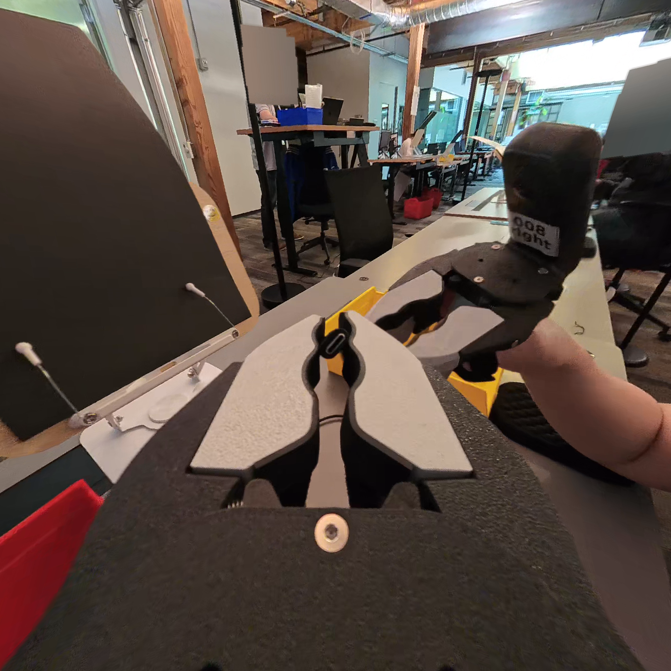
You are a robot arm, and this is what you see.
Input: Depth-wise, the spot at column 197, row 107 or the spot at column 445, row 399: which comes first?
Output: The closer one is the spot at column 445, row 399.
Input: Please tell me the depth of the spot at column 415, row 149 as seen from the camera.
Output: I'd estimate 438.2 centimeters.
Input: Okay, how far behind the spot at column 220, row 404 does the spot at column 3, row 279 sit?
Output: Around 18.7 centimeters, I think.
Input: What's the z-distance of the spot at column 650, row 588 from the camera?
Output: Its depth is about 27.8 centimeters.
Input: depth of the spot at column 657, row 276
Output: Somewhere near 251.7 centimeters.
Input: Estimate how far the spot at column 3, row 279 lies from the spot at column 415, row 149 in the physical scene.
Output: Estimated: 523.5 centimeters.
